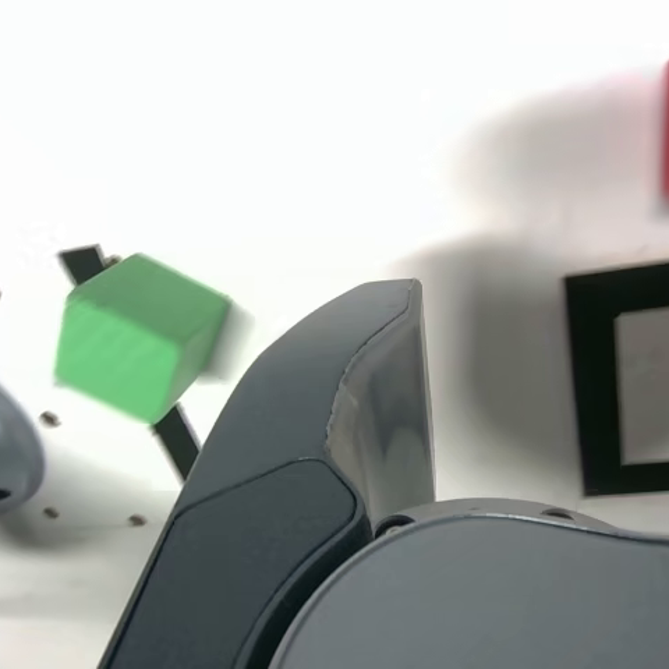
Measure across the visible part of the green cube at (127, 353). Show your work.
Actual size: about 5.5 cm
Opposite edges: (104, 404), (167, 267)
Size in pixels = sqrt((167 - 104)^2 + (404 - 267)^2) = 151 px
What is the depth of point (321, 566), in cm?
6.4
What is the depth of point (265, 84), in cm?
17.4
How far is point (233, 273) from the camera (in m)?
0.208
